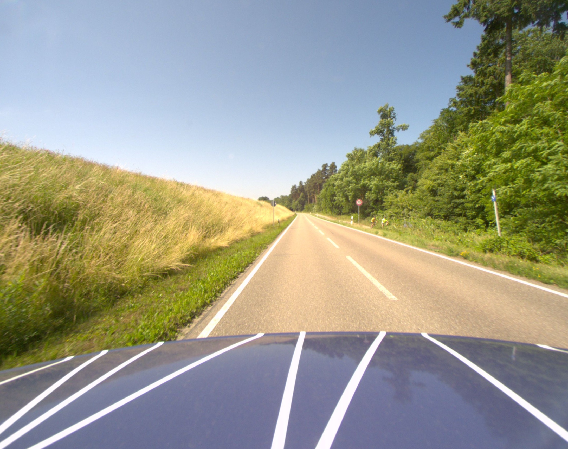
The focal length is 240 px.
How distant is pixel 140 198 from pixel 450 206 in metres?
23.8

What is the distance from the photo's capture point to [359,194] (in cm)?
3912

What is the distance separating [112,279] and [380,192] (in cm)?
3794

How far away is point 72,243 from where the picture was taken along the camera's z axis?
600cm

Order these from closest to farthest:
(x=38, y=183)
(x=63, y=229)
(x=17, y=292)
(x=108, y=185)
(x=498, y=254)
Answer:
(x=17, y=292) → (x=63, y=229) → (x=498, y=254) → (x=38, y=183) → (x=108, y=185)

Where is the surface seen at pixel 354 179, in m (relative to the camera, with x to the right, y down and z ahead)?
(11.80, -7.52, 38.13)

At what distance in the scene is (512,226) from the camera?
29.2ft

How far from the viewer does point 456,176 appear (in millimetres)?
20699

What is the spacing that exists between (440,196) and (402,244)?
20555 mm

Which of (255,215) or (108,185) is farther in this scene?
(255,215)

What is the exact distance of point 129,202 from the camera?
393 inches

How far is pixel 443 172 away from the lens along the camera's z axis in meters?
24.9

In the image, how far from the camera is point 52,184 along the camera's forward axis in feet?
26.4

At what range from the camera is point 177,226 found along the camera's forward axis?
1072 centimetres

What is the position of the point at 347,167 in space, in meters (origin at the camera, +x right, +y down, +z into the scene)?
(10.91, -9.54, 38.77)

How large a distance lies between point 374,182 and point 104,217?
1297 inches

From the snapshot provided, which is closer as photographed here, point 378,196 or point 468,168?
point 468,168

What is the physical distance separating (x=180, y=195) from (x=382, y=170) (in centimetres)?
3012

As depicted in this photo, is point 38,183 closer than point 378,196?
Yes

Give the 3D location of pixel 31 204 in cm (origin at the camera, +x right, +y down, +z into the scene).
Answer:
(-621, -51, 643)

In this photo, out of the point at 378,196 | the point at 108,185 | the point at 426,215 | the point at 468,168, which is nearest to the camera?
the point at 108,185

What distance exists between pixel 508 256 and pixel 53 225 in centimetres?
1277

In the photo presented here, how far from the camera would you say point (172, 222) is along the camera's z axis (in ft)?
34.8
